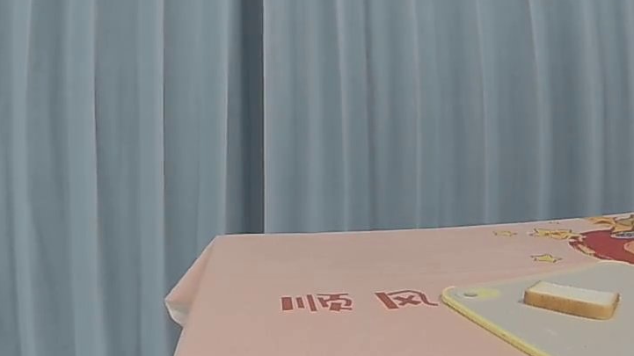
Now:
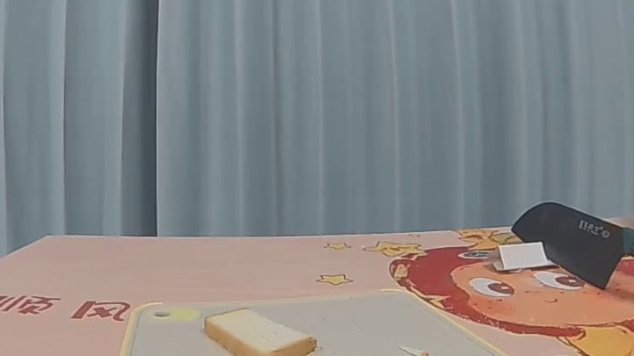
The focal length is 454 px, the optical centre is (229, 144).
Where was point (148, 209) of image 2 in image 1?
[249, 208]
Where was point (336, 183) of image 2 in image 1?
[430, 180]
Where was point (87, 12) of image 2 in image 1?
[185, 10]
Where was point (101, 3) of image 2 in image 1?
[200, 1]
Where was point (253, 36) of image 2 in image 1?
[352, 38]
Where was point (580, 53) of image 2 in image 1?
out of view
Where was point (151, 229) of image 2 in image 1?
[253, 229]
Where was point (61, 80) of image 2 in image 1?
[160, 78]
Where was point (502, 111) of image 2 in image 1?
[573, 112]
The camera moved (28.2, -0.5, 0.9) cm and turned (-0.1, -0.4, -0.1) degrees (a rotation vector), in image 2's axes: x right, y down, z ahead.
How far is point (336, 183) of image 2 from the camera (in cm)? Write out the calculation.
Same point in image 1: (430, 180)
Lens distortion: too large to triangulate
Estimated depth: about 118.1 cm
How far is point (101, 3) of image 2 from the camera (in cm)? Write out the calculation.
Same point in image 1: (200, 1)
Lens distortion: too large to triangulate
Estimated depth: about 119.6 cm
